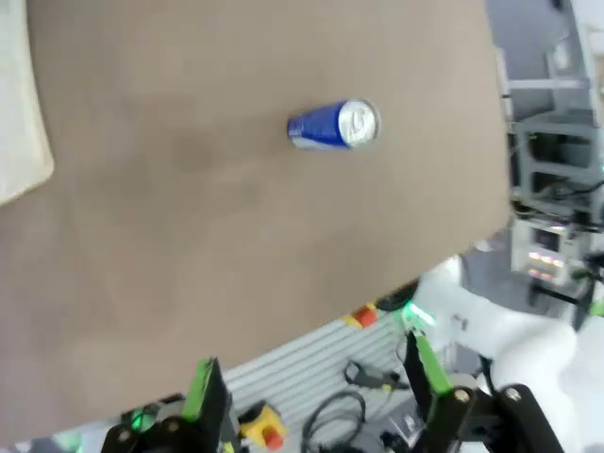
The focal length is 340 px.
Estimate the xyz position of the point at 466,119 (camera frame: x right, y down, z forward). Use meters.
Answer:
(0.308, -0.213, 0.571)

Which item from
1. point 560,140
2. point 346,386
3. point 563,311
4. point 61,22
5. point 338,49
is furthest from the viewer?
point 563,311

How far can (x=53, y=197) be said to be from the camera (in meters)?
0.322

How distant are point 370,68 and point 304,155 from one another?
17.0cm

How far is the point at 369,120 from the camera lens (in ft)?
1.090

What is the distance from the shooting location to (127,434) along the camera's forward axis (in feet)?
0.274

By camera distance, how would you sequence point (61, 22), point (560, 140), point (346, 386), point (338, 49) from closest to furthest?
point (61, 22) → point (338, 49) → point (346, 386) → point (560, 140)

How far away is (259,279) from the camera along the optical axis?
46.4 centimetres

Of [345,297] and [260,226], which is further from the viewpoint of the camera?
[345,297]

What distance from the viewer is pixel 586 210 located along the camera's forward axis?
1620mm

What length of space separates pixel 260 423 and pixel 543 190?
2.418 meters

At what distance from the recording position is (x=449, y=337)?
27.82 inches

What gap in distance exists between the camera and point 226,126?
1.296 feet

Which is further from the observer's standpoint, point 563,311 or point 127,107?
point 563,311

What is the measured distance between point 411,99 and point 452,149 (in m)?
0.133

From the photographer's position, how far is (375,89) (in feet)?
1.550

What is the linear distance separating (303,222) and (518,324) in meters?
0.485

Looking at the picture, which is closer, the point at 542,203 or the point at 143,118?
the point at 143,118

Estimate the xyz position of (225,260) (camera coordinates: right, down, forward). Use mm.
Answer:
(-100, 37, 436)

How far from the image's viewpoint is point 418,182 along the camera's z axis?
0.551 metres

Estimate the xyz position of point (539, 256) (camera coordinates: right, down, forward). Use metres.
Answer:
(1.809, 0.180, 2.187)

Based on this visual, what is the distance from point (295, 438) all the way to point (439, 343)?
432mm

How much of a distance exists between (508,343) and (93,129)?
29.77 inches
